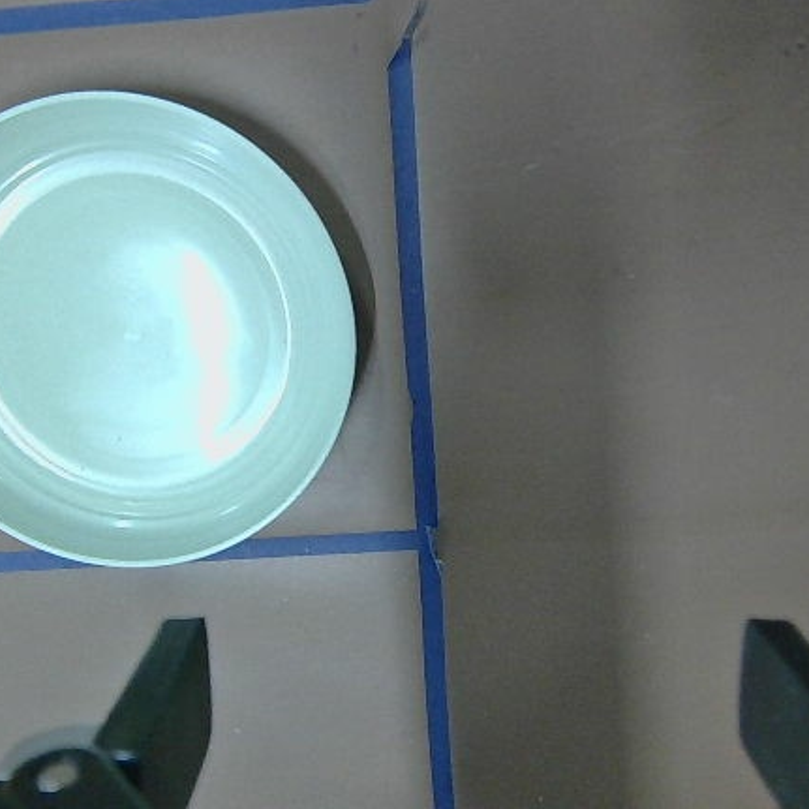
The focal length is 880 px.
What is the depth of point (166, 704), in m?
0.117
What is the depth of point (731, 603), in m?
0.411
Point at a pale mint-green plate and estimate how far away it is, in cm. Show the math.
Pixel: (119, 320)
Edge pixels: (116, 92), (116, 564)
Size in pixels = 564 - 92 = 472 px
Actual size ≈ 20.1 cm
Depth = focal length × actual size / size in pixels = 880 × 20.1 / 472 = 37.5 cm
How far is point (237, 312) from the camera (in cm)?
37.9
